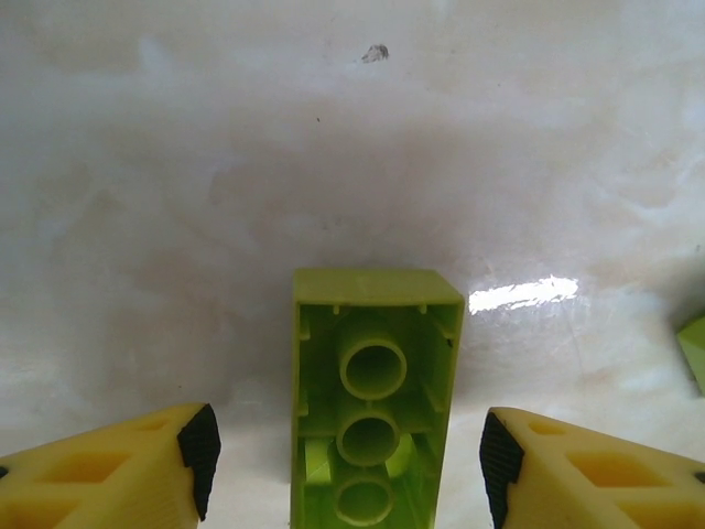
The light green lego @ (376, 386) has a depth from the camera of 90 mm.
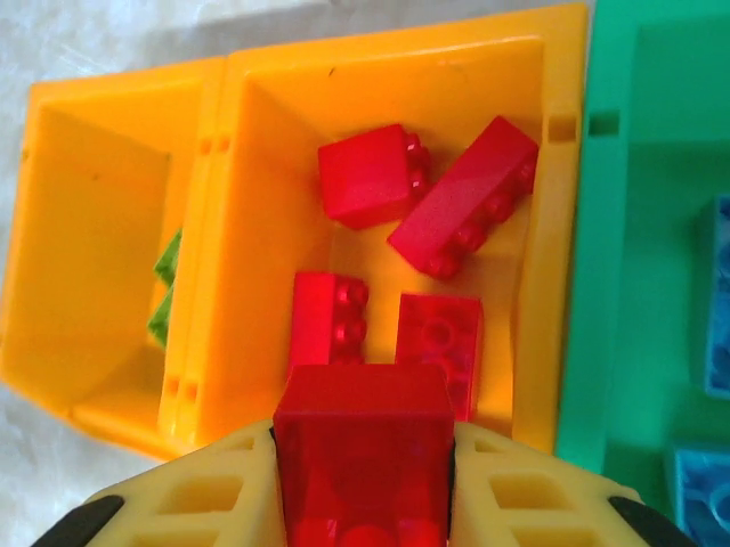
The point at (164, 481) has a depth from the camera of 67 mm.
